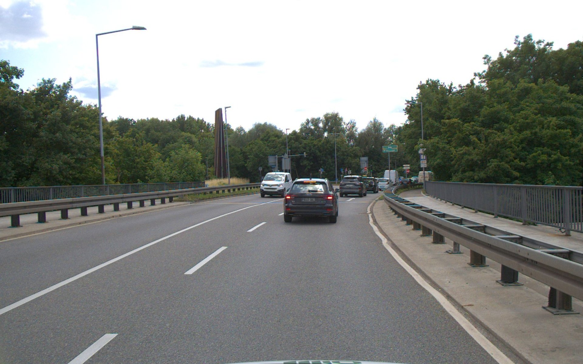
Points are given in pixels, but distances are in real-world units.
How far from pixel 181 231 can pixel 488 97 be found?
37589 mm

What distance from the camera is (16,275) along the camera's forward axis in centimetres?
745

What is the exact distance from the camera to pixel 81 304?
584 centimetres

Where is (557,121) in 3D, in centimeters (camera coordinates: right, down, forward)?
(2070, -434, 3894)

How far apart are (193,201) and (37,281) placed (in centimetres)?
2093

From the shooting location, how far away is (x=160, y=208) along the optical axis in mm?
22830

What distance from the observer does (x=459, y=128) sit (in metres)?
41.7

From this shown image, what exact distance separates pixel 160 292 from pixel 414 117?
164ft

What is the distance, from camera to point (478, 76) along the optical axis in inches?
2423

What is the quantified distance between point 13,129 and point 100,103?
13.8 feet

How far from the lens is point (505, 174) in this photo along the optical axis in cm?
3692

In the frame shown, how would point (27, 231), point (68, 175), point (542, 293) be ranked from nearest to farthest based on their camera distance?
point (542, 293)
point (27, 231)
point (68, 175)

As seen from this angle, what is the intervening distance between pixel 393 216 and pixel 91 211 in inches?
495

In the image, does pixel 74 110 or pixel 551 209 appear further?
pixel 74 110

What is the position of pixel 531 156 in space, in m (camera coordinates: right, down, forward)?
(17.36, -1.60, 36.14)

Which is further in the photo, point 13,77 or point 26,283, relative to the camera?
point 13,77

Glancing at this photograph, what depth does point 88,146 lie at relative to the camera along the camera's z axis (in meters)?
25.7

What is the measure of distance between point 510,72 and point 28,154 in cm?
5121

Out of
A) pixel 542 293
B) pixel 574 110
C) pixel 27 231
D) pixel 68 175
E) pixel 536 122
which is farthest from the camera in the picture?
pixel 574 110

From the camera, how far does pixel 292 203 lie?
1555cm

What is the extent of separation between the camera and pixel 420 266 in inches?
323

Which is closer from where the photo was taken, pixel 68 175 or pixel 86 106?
pixel 68 175

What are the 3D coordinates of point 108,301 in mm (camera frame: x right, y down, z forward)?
(-2298, 1425, 6001)
